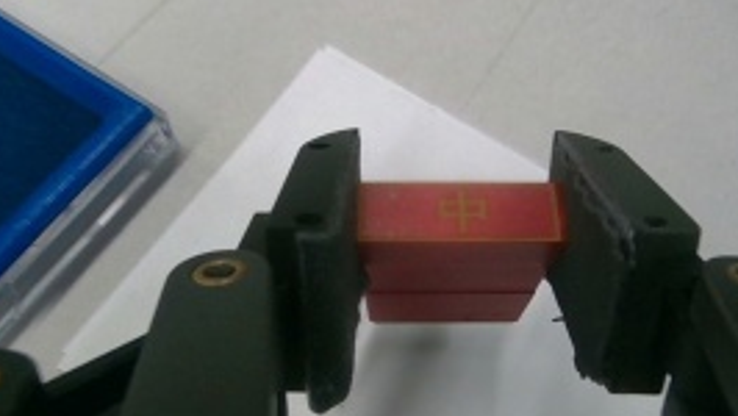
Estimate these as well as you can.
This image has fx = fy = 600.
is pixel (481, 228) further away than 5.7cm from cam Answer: Yes.
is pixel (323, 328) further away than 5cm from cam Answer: Yes.
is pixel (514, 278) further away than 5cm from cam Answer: Yes.
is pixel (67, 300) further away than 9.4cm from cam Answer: Yes.
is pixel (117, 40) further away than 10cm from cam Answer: Yes.
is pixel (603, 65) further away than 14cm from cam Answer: Yes.
